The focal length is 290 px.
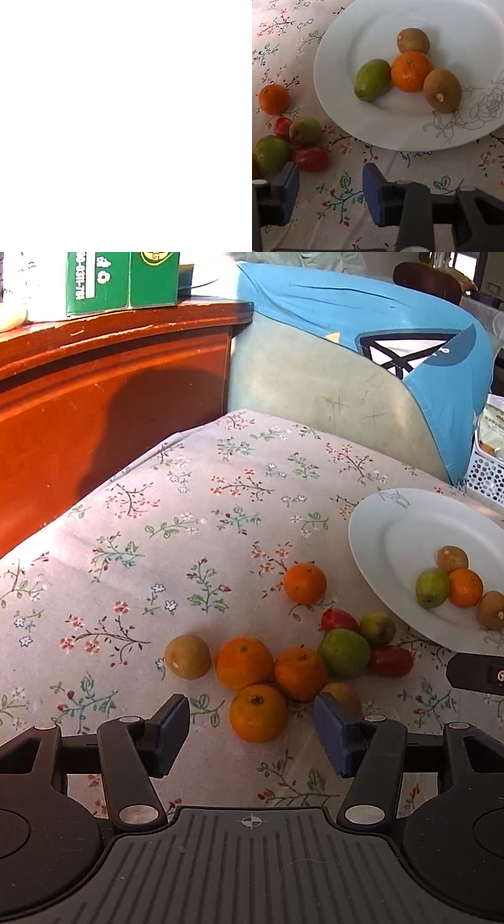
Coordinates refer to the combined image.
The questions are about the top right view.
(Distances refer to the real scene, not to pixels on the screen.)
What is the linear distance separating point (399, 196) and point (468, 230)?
0.033m

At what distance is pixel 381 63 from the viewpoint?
0.226 meters

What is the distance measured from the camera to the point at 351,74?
0.257 meters

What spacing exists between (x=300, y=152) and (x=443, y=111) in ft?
0.355

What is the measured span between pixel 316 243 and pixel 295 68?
18.2 cm

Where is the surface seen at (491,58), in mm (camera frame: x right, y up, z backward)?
(95, 52, -224)

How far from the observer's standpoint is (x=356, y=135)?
8.48 inches

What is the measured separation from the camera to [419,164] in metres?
0.204

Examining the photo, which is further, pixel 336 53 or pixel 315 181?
pixel 336 53

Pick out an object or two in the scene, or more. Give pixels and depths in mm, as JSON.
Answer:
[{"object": "white plate", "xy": [490, 9], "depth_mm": 246}]

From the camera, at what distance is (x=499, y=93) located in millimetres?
200

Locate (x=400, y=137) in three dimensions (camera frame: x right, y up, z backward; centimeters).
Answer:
(1.6, -0.8, -20.6)

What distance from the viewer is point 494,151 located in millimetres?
193

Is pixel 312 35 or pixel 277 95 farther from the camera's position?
pixel 312 35

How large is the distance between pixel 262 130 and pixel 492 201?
0.232 metres

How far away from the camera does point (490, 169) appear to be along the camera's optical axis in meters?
0.188

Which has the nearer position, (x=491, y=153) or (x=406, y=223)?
(x=406, y=223)

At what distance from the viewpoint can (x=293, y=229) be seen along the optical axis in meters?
0.200
